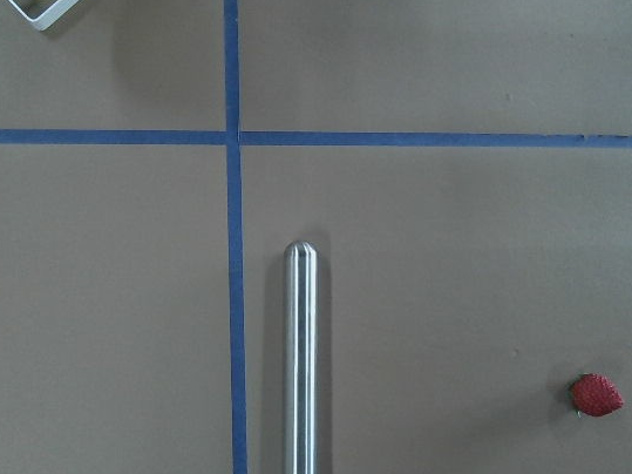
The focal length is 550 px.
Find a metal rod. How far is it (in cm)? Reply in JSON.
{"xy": [300, 257], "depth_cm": 37.1}
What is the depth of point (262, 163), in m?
0.384
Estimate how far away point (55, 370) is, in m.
0.365
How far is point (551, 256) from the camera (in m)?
0.409
